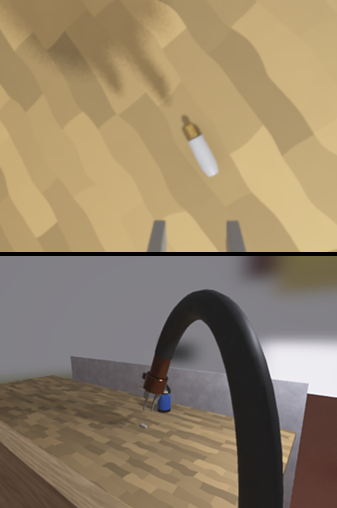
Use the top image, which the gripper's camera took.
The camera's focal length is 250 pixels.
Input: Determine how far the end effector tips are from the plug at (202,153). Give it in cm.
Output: 7
